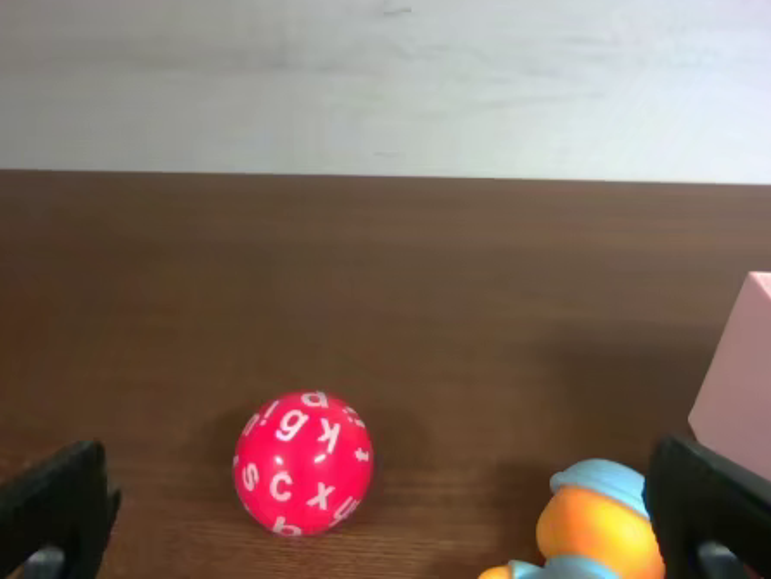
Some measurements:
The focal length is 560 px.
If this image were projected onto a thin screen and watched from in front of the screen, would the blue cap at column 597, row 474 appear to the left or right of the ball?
right
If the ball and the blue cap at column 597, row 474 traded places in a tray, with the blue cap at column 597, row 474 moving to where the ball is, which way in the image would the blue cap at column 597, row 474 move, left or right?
left
